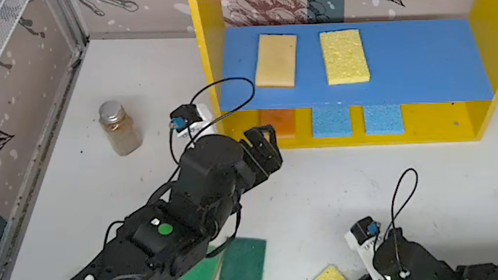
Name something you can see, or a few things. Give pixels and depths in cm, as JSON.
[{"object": "beige orange-backed sponge", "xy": [275, 67], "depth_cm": 96.2}, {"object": "glass spice jar silver lid", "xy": [125, 136], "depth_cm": 98.0}, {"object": "dark green scouring sponge", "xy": [242, 265], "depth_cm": 86.9}]
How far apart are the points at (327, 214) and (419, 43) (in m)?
0.369
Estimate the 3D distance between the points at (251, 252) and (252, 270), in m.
0.029
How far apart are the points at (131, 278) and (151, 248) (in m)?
0.040
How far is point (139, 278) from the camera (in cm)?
52.4
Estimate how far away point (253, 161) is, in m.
0.702
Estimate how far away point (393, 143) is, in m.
1.036
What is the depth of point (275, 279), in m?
0.874
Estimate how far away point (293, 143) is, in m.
1.029
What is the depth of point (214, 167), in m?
0.579
